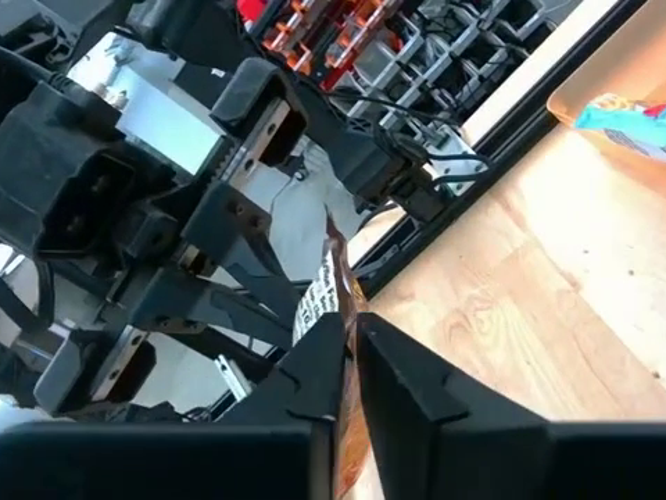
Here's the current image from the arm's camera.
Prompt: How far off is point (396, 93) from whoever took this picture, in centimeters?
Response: Approximately 204.5 cm

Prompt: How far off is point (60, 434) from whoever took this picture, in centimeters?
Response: Approximately 3.3 cm

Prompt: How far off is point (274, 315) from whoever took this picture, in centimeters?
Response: Approximately 19.1 cm

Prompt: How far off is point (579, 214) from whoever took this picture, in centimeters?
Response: Approximately 42.2 cm

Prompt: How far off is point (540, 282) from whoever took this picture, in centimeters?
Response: Approximately 41.3 cm

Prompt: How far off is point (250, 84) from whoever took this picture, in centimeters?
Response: Approximately 19.0 cm

